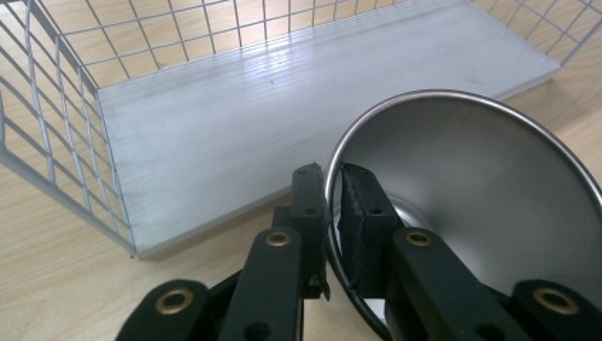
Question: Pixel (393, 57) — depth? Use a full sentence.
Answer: Seen from the camera, pixel (393, 57) lies at a depth of 28.6 cm.

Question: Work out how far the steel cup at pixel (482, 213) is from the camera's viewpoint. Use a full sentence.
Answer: The camera sees the steel cup at pixel (482, 213) at a depth of 16.1 cm.

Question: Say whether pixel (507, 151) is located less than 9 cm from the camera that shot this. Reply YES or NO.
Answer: NO

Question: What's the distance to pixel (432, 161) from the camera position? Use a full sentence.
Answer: The camera sees pixel (432, 161) at a depth of 16.6 cm.

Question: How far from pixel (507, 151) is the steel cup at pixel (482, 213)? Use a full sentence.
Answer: The Euclidean distance from the steel cup at pixel (482, 213) to pixel (507, 151) measures 4.2 cm.

